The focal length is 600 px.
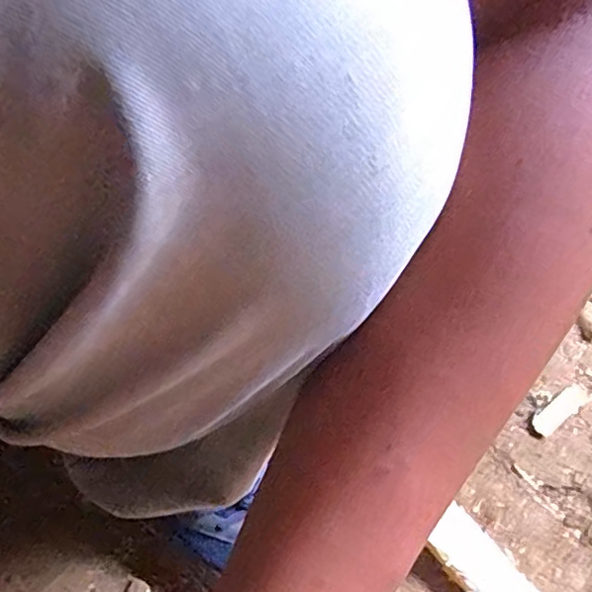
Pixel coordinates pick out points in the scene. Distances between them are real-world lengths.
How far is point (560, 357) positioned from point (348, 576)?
1.561ft

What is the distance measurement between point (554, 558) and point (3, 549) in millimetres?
447

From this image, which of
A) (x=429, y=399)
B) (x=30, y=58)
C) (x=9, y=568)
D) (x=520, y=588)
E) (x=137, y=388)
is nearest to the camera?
(x=30, y=58)

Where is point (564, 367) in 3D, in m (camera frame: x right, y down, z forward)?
(0.262, 0.070, 0.562)

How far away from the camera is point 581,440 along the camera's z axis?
522mm

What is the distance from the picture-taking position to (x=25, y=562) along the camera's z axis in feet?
1.618

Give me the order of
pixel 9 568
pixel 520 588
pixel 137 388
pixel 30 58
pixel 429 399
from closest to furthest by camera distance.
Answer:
pixel 30 58 → pixel 137 388 → pixel 429 399 → pixel 520 588 → pixel 9 568

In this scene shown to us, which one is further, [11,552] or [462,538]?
[11,552]

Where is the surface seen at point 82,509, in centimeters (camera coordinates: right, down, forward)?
(-17.6, 17.8, 50.8)

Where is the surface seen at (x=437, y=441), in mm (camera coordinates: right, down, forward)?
(38, 40, 159)

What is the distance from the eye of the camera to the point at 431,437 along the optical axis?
0.158m

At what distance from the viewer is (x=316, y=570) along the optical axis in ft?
0.544

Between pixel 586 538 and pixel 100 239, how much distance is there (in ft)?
1.661

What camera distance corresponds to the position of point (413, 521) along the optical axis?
16.5 cm

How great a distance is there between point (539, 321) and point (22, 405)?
12.7 cm

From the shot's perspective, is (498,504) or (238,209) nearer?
(238,209)

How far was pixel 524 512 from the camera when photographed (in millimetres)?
487

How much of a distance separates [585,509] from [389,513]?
40.7 cm

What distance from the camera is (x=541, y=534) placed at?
474 millimetres

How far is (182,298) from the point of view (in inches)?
4.24

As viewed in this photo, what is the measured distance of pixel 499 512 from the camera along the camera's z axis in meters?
0.489

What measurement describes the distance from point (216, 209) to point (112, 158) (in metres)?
0.017

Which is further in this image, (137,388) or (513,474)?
(513,474)
